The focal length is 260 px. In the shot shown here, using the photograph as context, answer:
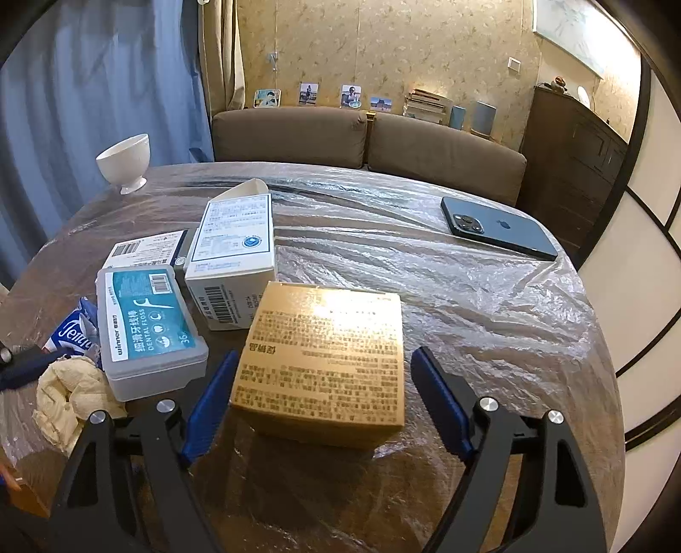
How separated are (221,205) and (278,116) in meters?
1.417

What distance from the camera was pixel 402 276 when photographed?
17.7 cm

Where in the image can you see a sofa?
(362,136)

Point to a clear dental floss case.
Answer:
(145,328)

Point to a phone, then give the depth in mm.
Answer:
[498, 230], 219 mm

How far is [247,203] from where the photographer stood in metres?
0.151

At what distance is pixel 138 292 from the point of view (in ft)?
0.381

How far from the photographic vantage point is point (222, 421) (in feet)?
0.353

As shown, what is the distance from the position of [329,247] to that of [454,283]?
9.6 centimetres

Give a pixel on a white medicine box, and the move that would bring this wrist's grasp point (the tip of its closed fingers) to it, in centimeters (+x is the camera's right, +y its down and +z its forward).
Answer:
(234,247), offset (-4.8, -5.6, -0.6)

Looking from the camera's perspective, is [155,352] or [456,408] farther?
[155,352]

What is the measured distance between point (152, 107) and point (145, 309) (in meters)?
1.322

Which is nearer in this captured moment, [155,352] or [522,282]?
[155,352]

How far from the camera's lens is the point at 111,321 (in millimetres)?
94

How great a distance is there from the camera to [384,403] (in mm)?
74

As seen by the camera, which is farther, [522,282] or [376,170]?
[376,170]

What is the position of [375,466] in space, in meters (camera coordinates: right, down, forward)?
(0.021, 0.081, 0.097)

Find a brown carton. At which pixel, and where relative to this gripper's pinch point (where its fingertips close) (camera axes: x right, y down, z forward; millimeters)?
(324, 357), offset (-3, -13, -45)

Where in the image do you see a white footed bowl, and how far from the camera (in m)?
(124, 162), 0.235 m

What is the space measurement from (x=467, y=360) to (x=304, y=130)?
1455 millimetres

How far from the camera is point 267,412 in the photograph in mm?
73

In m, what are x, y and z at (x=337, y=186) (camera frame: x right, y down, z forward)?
(0.009, -0.107, 0.264)

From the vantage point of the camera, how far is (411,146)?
1.204 metres
